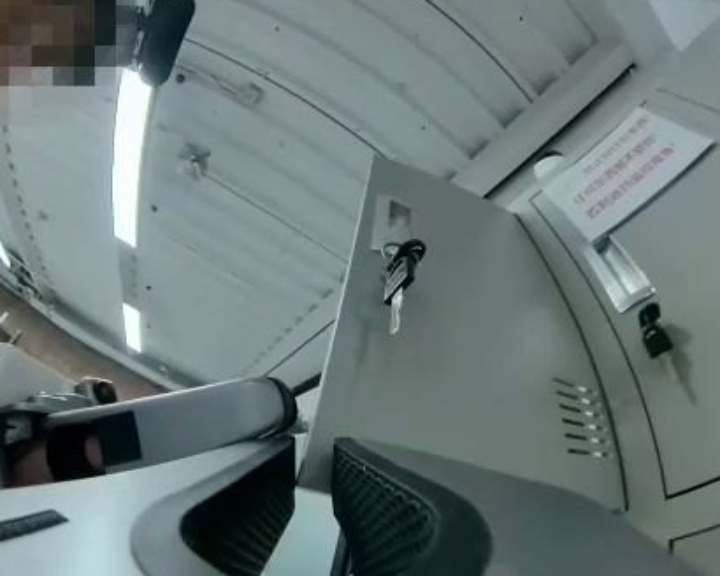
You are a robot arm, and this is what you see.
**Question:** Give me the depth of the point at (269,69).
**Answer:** 110cm.

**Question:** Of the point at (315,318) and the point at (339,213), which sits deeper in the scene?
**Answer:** The point at (315,318).

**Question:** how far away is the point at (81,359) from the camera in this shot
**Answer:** 271cm.

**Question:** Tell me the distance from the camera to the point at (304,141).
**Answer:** 136cm.

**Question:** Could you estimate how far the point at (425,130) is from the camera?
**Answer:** 128cm.

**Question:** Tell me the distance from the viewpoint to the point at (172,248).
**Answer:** 192cm.

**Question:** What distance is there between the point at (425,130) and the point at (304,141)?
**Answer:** 64cm.

